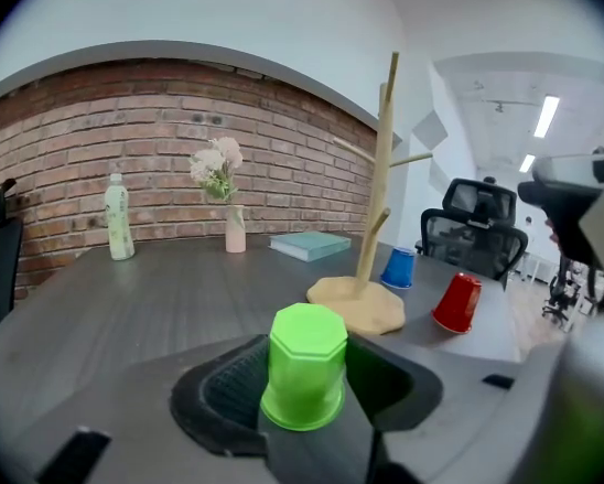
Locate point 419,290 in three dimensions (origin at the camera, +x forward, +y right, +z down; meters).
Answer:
(0.314, 0.261, 0.106)

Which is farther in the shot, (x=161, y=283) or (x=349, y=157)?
(x=349, y=157)

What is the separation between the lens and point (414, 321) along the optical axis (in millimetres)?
215

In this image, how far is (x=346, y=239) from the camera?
0.592 metres

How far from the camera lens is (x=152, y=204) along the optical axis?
46.8cm

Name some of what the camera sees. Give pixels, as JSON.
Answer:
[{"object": "brick wall", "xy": [84, 135]}, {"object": "ceiling strip light", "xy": [546, 115]}]

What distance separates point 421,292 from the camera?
0.305 metres

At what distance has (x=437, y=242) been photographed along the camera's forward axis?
70.2 cm

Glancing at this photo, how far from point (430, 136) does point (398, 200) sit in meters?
0.583

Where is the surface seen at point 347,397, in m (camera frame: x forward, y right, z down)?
(0.110, 0.040, 0.138)

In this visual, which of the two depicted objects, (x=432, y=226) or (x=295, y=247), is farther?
(x=432, y=226)

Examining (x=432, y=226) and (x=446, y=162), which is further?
(x=446, y=162)

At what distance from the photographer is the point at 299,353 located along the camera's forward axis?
0.075 m

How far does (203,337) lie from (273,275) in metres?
0.194

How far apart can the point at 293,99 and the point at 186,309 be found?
0.880 metres

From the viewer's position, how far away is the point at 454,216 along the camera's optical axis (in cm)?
57.5

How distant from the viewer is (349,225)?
3.369 ft

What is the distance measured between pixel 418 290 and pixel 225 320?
381 millimetres
